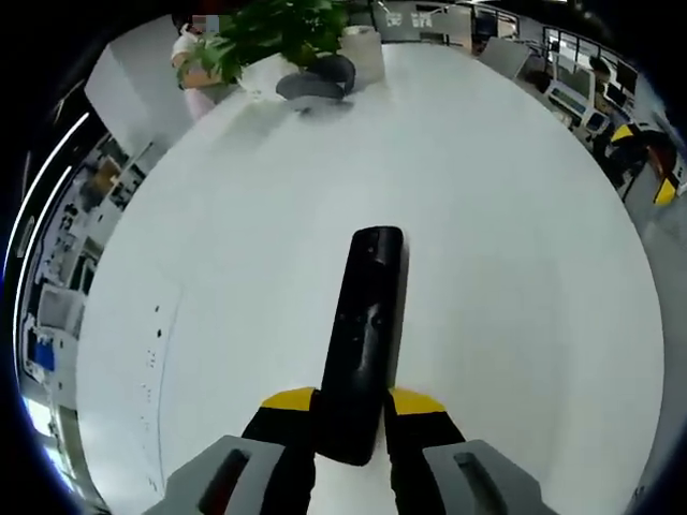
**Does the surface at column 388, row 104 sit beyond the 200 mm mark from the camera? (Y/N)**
Y

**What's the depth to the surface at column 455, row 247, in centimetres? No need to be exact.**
Roughly 16 cm

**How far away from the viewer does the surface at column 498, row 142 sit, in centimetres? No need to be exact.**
Roughly 20 cm

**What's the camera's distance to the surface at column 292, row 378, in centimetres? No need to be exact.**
Roughly 14 cm

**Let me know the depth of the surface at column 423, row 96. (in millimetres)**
Roughly 276 mm

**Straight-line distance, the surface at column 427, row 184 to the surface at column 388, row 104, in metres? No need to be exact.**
Roughly 0.20 m

